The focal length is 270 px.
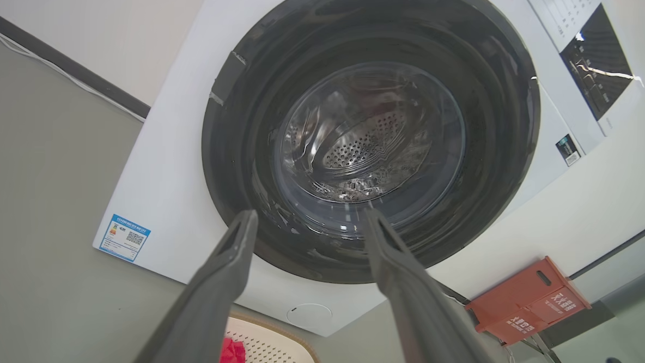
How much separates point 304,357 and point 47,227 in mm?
562

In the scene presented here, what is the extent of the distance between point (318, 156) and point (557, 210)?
3.708ft

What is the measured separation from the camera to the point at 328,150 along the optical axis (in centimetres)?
44.1

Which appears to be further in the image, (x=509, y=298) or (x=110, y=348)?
(x=509, y=298)

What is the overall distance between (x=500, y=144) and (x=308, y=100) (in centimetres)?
29.1

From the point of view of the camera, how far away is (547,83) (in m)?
0.373

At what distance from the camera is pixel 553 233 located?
1.121 m

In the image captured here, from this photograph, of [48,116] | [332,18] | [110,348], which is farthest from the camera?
[48,116]

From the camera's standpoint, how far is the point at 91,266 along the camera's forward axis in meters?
0.470

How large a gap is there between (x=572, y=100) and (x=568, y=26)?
0.356 ft

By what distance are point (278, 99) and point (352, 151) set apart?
6.24 inches

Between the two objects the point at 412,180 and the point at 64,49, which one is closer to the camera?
the point at 412,180

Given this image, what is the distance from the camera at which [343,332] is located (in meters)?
0.778

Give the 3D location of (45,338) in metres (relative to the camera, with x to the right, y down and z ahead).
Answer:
(-0.422, 0.240, 0.362)

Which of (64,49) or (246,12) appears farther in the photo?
(64,49)

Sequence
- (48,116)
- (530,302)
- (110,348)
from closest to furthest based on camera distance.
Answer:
(110,348), (48,116), (530,302)

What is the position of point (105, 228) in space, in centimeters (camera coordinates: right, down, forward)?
(-38.7, 8.3, 44.4)

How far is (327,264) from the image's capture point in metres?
0.480

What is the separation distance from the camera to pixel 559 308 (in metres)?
1.107

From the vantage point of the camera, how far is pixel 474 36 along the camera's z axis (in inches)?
12.07

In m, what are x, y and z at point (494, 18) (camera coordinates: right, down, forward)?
(0.197, -0.186, 0.297)

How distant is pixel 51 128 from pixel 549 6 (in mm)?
1037

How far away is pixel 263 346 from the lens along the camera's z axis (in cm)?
50.0
